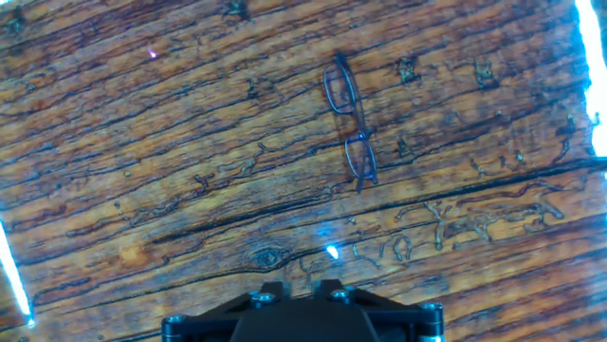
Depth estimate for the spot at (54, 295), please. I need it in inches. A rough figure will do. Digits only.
17
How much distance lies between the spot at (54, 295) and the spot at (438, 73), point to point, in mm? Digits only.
450
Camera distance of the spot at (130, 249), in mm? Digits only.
438
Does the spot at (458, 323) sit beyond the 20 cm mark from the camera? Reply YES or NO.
YES
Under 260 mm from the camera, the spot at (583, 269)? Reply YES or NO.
NO
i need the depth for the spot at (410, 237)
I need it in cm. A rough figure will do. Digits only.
44
